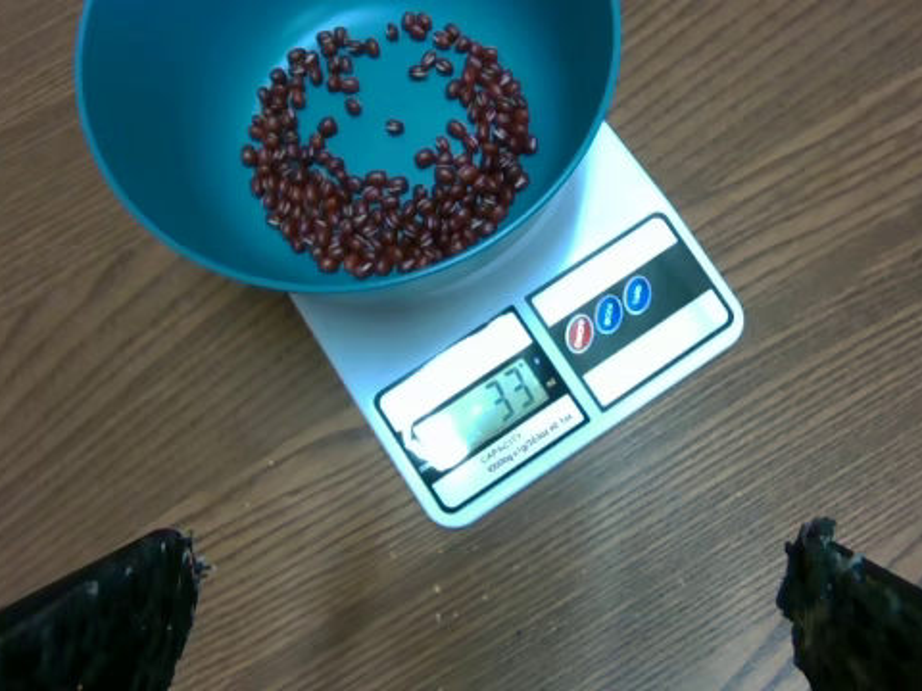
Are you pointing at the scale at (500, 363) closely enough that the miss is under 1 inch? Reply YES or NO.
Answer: NO
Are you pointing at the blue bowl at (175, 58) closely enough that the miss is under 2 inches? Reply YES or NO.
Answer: NO
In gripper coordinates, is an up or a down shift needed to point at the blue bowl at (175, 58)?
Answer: up
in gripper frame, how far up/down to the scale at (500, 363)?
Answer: 1.7 inches down
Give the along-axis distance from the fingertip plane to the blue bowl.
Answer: 6.8 inches
